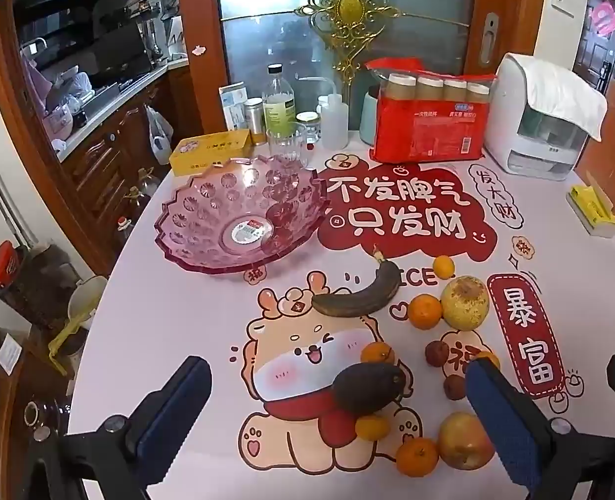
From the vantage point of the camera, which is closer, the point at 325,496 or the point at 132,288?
the point at 325,496

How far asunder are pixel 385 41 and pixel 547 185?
0.543 metres

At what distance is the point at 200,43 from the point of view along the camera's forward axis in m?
0.580

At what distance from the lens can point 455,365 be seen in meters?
0.330

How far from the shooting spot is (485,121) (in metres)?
0.570

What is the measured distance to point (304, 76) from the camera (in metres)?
0.685

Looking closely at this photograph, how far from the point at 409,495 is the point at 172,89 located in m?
2.427

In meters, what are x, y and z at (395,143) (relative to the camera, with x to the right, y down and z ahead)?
(0.179, -0.225, 0.589)

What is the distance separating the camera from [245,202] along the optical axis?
53.4 centimetres

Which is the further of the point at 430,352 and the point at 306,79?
the point at 306,79

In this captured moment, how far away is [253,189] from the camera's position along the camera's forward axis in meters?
0.532

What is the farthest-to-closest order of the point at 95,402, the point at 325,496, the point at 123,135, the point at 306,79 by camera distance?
the point at 123,135
the point at 306,79
the point at 95,402
the point at 325,496

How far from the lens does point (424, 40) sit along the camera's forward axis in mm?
578

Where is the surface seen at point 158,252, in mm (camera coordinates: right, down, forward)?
(-268, 0, 498)

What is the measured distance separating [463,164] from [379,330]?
48.7 cm

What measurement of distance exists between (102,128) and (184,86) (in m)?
0.860

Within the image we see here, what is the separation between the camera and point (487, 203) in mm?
537

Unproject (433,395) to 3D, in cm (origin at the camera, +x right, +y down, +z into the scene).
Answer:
(14.8, 17.2, 30.8)

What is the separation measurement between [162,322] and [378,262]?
33.5 cm

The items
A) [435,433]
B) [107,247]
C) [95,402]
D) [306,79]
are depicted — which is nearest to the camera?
[435,433]

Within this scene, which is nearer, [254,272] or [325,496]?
[325,496]

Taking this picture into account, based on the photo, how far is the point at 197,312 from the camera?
409 millimetres

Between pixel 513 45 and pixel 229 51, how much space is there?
71.2 cm
